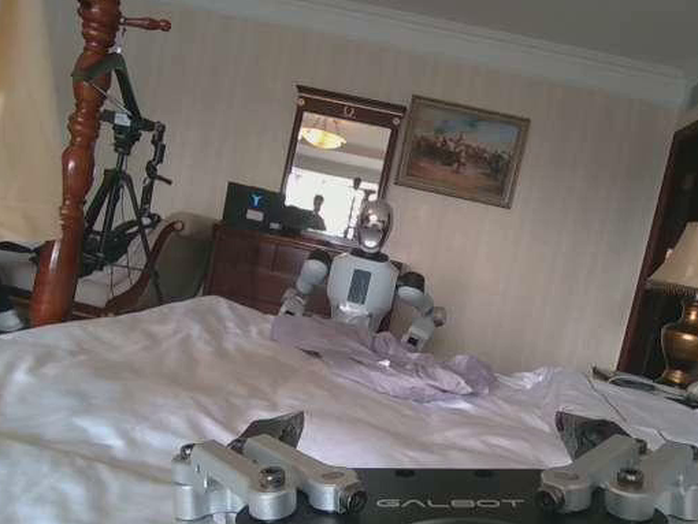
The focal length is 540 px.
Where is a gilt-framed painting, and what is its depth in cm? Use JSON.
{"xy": [461, 151], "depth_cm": 361.6}
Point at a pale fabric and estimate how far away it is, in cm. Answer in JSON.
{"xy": [88, 405], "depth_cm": 68.5}
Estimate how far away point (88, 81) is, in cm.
125.0
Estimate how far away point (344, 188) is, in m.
3.64
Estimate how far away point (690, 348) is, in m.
2.29
